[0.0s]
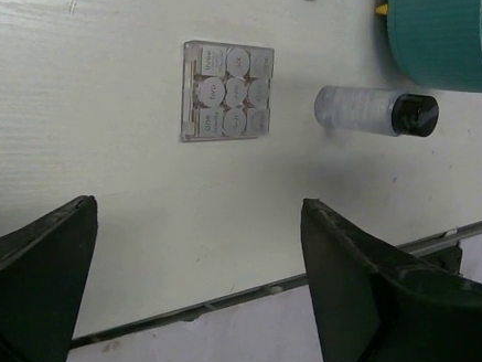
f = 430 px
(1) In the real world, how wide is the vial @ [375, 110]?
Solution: The vial @ [375, 110]: about 3.2 cm.
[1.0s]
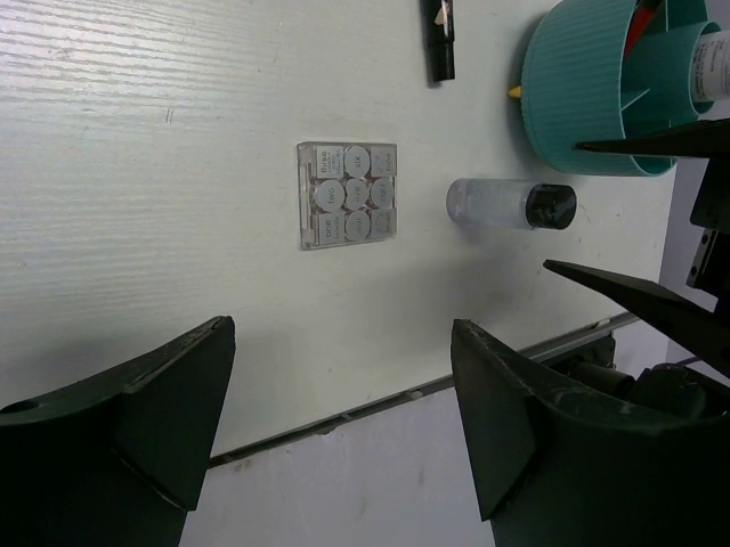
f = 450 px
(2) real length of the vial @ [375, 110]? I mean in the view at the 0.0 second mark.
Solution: Best guess, 9.6 cm.
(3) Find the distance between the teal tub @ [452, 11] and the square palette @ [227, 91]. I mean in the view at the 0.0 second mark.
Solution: Close to 18.9 cm.
